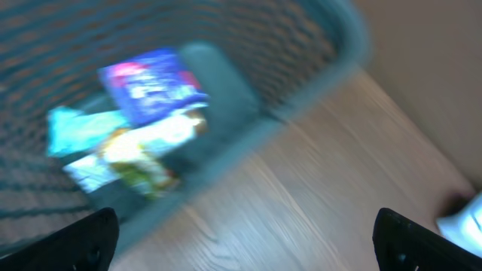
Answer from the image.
How far into the scene is the purple pack, counting from the camera?
A) 40 cm
B) 188 cm
C) 19 cm
D) 87 cm
A
Let's figure out how wide the purple pack is.
A) 7 cm
B) 13 cm
C) 26 cm
D) 3 cm
B
